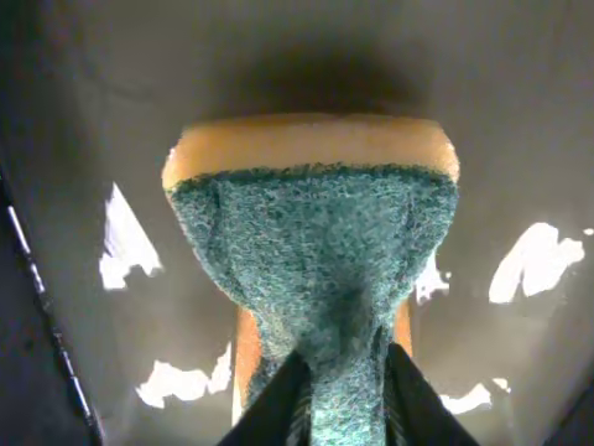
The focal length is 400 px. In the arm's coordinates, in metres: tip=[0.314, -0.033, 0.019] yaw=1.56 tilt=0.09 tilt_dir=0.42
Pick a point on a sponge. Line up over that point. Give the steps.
Sponge: at (314, 236)
Going straight down, the gripper lands at: (347, 366)
Error right in the picture: about -0.006 m
Error up in the picture: about 0.037 m
Picture right, in the arm's axes = (cos(yaw), sin(yaw)) = (cos(1.56), sin(1.56)) = (0.011, 1.000)
Picture up, in the arm's axes = (-sin(yaw), cos(yaw)) = (-1.000, 0.011)
Move = error right * picture right + error up * picture up = -0.006 * (0.011, 1.000) + 0.037 * (-1.000, 0.011) = (-0.037, -0.006) m
New position = tip + move = (0.314, -0.033) + (-0.037, -0.006) = (0.277, -0.039) m
Distance to move = sqrt((-0.037)^2 + (-0.006)^2) = 0.037 m
Lined up before moving (within 0.02 m)? 0.037 >= 0.02, so no
